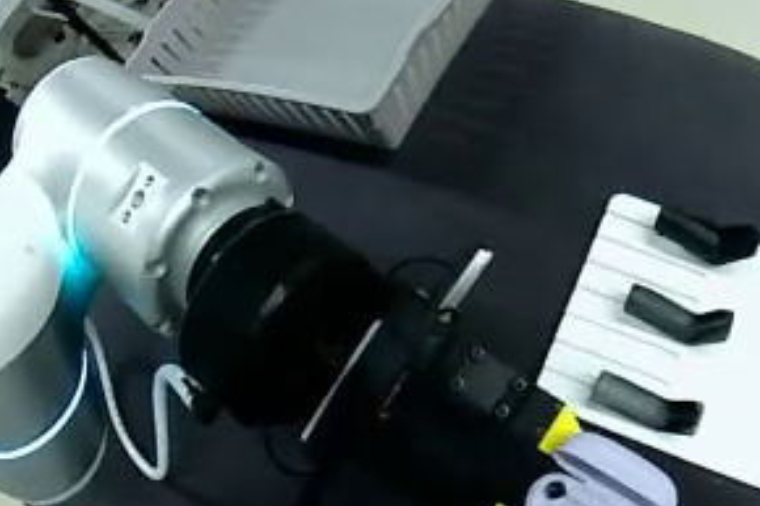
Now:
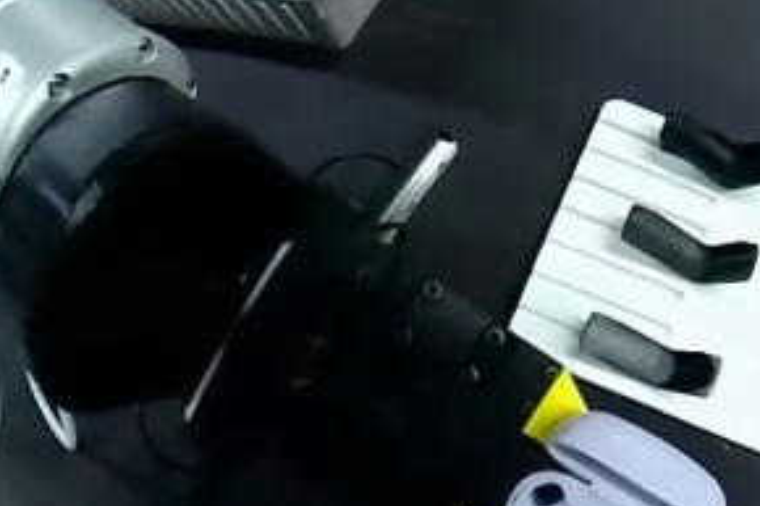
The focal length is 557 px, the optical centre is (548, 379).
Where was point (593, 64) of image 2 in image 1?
[603, 161]
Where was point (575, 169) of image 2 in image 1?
[588, 254]
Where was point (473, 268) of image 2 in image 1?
[508, 339]
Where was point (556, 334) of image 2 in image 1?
[574, 389]
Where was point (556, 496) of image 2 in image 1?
[560, 492]
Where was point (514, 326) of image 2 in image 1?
[541, 382]
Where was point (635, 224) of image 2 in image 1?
[634, 299]
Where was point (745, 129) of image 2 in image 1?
[728, 213]
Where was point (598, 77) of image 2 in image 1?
[607, 173]
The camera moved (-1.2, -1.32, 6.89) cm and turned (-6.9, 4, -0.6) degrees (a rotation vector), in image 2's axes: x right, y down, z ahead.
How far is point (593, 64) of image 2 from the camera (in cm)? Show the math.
Match in image 1: (603, 161)
Lens distortion: too large to triangulate
Estimated depth ≈ 30.0 cm
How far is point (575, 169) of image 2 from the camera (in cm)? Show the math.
Match in image 1: (588, 254)
Lens distortion: too large to triangulate
Estimated depth ≈ 28.9 cm
